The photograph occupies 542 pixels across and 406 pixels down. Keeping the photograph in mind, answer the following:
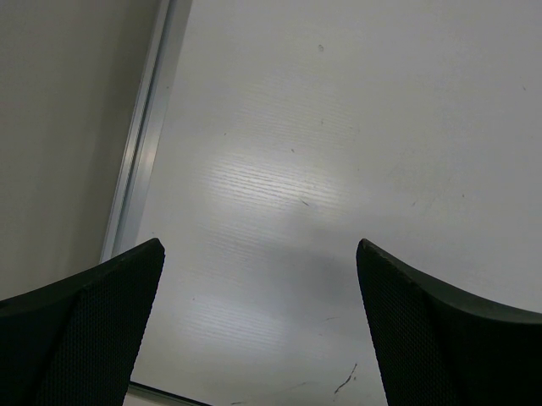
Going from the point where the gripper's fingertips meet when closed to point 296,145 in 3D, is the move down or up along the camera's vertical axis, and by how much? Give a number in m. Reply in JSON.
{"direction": "up", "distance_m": 0.082}

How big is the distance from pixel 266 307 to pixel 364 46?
0.301 meters

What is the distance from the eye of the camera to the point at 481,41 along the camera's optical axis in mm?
344

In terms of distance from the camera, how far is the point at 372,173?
0.354 m

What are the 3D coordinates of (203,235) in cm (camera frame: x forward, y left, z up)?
(37.0, 7.5, -3.3)

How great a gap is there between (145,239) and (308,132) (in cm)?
21.8

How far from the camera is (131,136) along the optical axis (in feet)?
1.251

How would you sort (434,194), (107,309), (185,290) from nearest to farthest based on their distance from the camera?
(107,309) < (434,194) < (185,290)

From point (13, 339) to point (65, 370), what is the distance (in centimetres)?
2.1

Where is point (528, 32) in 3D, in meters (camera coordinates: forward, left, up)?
(0.340, -0.266, 0.179)

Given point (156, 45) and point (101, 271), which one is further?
point (156, 45)

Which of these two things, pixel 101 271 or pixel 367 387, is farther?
pixel 367 387

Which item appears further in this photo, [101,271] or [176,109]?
[176,109]

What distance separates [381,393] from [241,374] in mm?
151

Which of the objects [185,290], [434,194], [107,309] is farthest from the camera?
[185,290]

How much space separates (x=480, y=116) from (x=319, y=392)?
0.340 m

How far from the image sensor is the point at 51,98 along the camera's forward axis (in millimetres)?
391

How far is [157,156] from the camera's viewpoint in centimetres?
37.6

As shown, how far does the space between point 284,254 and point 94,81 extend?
0.297 m

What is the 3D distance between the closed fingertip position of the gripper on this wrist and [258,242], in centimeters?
21.6

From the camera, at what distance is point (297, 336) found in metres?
0.359

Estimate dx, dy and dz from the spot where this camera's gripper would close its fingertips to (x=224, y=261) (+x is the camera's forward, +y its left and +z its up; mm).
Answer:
(218, 45, -45)

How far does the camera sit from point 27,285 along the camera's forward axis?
1.291 ft

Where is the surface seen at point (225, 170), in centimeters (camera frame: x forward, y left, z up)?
(36.8, 5.0, 4.0)

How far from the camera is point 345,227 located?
356 mm

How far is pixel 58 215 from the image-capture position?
0.389 metres

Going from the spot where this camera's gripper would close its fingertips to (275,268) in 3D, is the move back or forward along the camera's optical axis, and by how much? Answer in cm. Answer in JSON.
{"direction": "forward", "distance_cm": 21.3}
